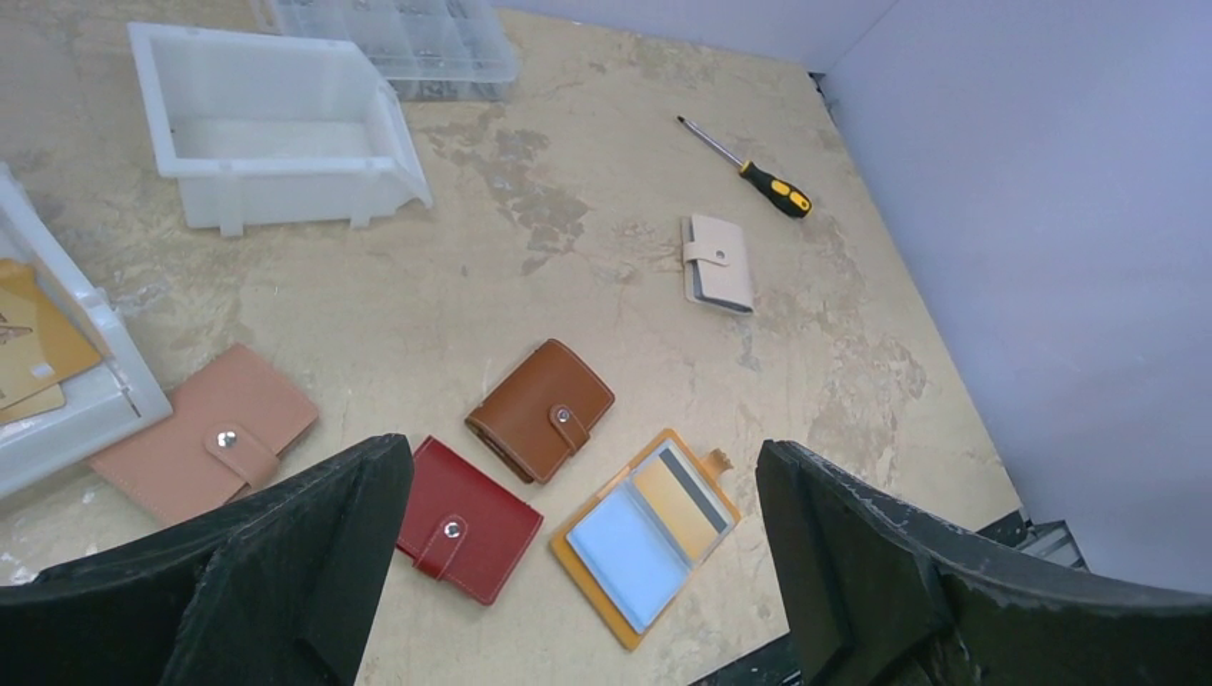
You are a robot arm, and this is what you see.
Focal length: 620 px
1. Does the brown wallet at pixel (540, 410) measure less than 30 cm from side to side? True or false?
true
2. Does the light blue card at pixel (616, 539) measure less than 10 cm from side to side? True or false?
true
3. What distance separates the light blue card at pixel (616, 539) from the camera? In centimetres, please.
about 48.5 cm
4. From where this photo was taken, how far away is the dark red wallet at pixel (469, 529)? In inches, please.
about 16.7 in
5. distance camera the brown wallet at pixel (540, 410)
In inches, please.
about 19.1 in
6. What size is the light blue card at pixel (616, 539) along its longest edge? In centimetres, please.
about 9.3 cm
